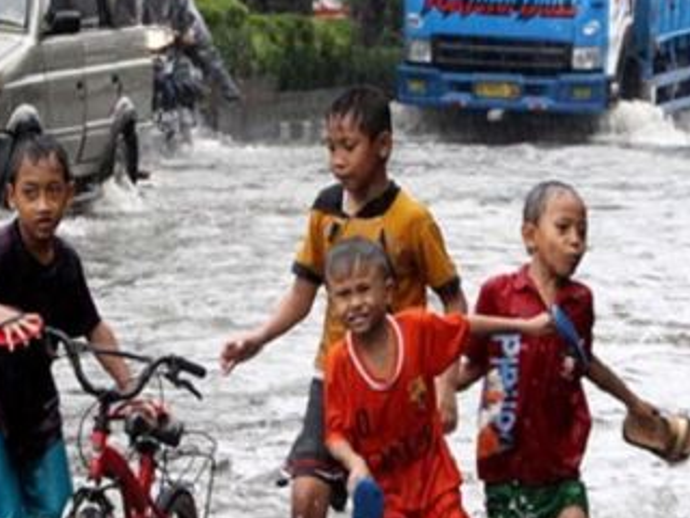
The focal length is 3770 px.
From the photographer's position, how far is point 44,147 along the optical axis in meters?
10.2

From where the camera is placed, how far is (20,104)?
72.4 feet

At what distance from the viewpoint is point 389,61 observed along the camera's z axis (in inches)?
1722

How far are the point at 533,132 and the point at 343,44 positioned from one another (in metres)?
4.43

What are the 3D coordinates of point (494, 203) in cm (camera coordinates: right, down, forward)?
(107, -39, 2698)

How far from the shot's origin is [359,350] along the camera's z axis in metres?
9.70

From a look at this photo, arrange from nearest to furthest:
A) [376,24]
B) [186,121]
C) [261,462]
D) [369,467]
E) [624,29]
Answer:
[369,467] → [261,462] → [186,121] → [624,29] → [376,24]

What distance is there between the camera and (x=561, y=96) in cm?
3594

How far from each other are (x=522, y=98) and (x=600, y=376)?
25.8 m

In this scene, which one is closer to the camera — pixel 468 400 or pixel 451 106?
pixel 468 400

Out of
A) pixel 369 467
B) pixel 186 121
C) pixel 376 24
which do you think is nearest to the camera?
pixel 369 467

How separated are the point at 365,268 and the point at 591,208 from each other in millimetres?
17471

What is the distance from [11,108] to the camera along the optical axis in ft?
71.9

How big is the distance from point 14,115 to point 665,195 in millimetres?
7951

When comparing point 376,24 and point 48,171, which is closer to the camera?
point 48,171

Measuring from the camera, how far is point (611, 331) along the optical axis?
18319 millimetres

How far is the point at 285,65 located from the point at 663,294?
19.1 m

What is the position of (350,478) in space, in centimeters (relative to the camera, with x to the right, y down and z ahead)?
(1, 55, 948)

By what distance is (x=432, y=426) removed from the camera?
9.75 metres

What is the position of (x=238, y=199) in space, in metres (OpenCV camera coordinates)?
(-0.74, -0.41, 26.09)

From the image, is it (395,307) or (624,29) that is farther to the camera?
(624,29)

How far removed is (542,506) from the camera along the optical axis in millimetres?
10295

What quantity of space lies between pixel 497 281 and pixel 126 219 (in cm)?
1387
